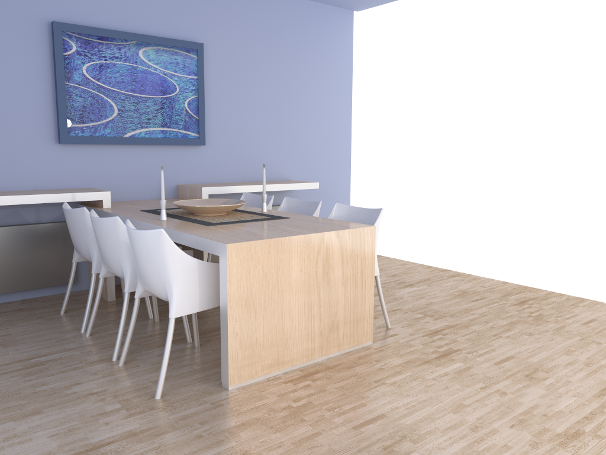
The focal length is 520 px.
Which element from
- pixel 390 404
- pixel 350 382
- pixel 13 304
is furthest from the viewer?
pixel 13 304

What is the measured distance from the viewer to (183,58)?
459 cm

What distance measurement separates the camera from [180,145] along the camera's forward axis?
15.5 ft

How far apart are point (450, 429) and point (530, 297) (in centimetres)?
236

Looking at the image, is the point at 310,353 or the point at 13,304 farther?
the point at 13,304

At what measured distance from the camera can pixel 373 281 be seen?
310 cm

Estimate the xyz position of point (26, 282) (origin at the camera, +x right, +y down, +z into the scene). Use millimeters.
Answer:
(-2104, 416, 3991)

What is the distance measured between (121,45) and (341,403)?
11.0ft

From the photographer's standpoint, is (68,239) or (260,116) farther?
(260,116)

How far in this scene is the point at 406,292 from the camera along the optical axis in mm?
4307

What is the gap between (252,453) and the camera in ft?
6.60

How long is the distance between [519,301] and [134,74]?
3596mm

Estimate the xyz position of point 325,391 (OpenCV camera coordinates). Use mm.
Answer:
(110, 790, 2535)

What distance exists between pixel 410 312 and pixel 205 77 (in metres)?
2.79

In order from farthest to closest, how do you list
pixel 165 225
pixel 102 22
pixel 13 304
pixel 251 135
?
pixel 251 135
pixel 102 22
pixel 13 304
pixel 165 225

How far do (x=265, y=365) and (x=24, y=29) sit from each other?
308 cm

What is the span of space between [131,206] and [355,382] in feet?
7.62

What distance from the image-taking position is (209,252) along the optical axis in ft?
8.43

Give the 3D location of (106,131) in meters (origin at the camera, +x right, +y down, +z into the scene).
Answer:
(-1.59, -0.78, 4.25)

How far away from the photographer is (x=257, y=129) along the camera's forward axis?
524cm

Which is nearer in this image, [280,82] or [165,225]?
[165,225]

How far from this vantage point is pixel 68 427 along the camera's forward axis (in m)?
2.19

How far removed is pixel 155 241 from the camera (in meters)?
2.44
